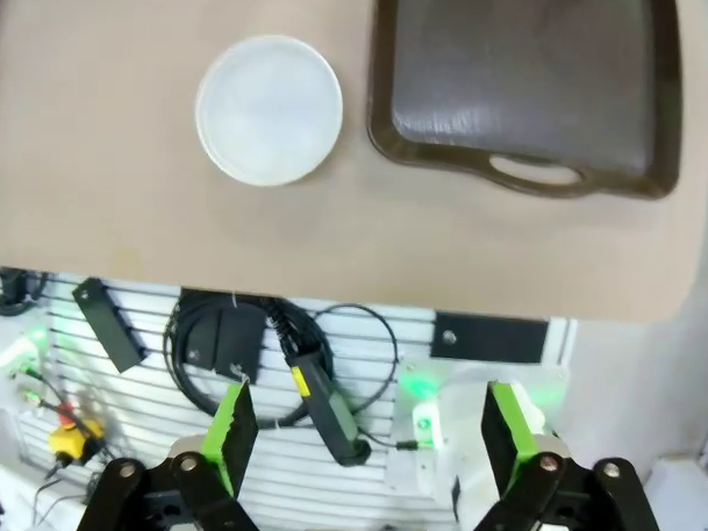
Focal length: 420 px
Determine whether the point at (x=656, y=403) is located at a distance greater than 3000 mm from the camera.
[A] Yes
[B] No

B

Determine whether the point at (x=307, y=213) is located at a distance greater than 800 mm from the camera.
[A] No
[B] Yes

A

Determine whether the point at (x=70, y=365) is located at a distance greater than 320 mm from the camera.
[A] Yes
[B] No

A

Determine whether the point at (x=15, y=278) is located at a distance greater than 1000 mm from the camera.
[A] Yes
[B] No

B

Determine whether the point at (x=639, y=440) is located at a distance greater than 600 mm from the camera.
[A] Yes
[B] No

A

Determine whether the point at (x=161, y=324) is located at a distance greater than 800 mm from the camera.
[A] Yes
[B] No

B

